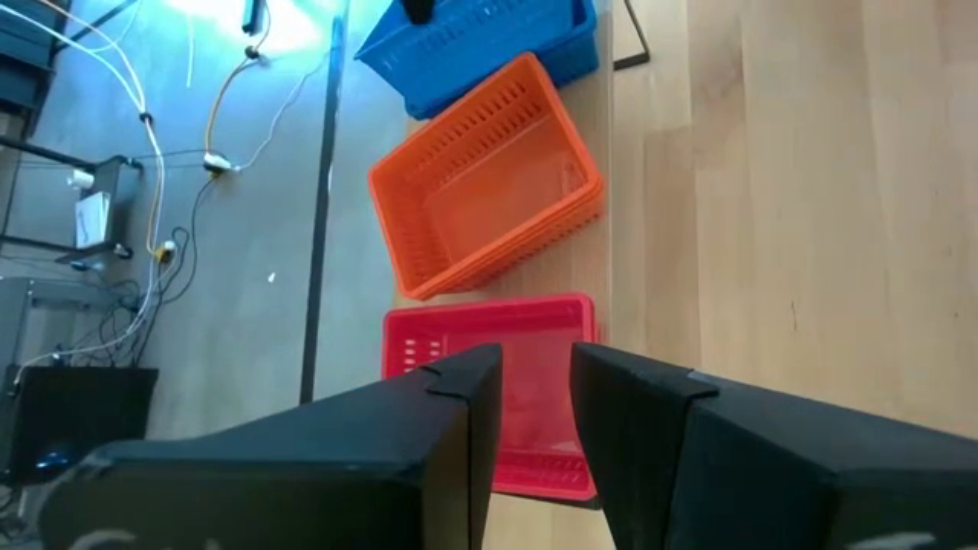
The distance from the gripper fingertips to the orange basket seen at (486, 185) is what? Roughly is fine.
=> 12 inches.
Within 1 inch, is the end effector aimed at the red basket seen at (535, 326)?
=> No.
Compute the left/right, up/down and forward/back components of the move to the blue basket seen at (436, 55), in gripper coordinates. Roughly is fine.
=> 2 inches to the left, 3 inches up and 12 inches forward.
